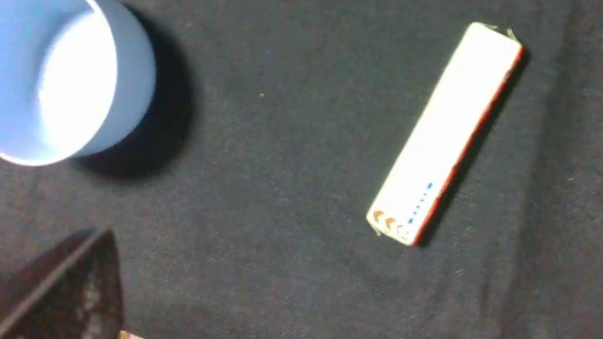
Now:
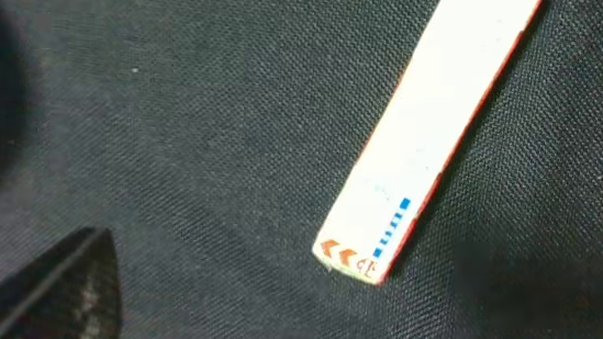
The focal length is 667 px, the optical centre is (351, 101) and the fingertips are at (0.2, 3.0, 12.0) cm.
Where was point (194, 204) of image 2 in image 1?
[291, 187]
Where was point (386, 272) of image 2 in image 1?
[416, 236]
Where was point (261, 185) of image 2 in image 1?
[337, 176]
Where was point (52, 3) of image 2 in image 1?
[215, 51]
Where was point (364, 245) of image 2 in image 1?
[401, 215]
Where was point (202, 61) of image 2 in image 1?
[304, 91]
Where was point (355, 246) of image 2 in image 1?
[395, 215]
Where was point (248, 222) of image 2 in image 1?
[326, 201]
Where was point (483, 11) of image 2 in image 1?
[483, 57]
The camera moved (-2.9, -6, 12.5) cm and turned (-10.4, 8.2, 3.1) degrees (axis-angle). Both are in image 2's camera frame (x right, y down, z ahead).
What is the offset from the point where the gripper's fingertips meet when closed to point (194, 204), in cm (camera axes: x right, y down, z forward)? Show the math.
In image 1: (291, 187)
Lens distortion: small
With the camera's turn undone = (291, 187) rotated by (10.4, -8.2, -3.1) degrees = (195, 72)
Parallax in y = 72 − 204 = -132 px
Pixels from centre = 72 − 101 = -29 px
Depth = (focal length × move down − pixels from centre × move ahead) / parallax = (667 × (-6) − (-29) × 12.5) / (-132) = (-4002 − (-362.5)) / (-132) = -3639.5 / (-132) = 27.6 cm
Right of the camera = (x − centre x) × depth / focal length = (194 − 351) × 27.6 / 667 = -6.5 cm
Down from the camera = (y − centre y) × depth / focal length = (204 − 101) × 27.6 / 667 = 4.3 cm
From the fingertips = (right, down, depth) − fingertips = (-6.5, 4.3, 27.6) − (0.2, 3.0, 12.0) = (-6.7, 1.3, 15.6) cm
Between the fingers? no
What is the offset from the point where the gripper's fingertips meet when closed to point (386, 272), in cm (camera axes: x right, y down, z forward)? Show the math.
In image 1: (416, 236)
Lens distortion: small
With the camera's turn undone = (416, 236) rotated by (10.4, -8.2, -3.1) degrees = (324, 112)
Parallax in y = 112 − 272 = -160 px
Pixels from centre = 112 − 101 = 11 px
Depth = (focal length × move down − pixels from centre × move ahead) / parallax = (667 × (-6) − 11 × 12.5) / (-160) = (-4002 − 137.5) / (-160) = -4139.5 / (-160) = 25.9 cm
Right of the camera = (x − centre x) × depth / focal length = (386 − 351) × 25.9 / 667 = 1.4 cm
Down from the camera = (y − centre y) × depth / focal length = (272 − 101) × 25.9 / 667 = 6.6 cm
From the fingertips = (right, down, depth) − fingertips = (1.4, 6.6, 25.9) − (0.2, 3.0, 12.0) = (1.2, 3.6, 13.9) cm
Between the fingers? no
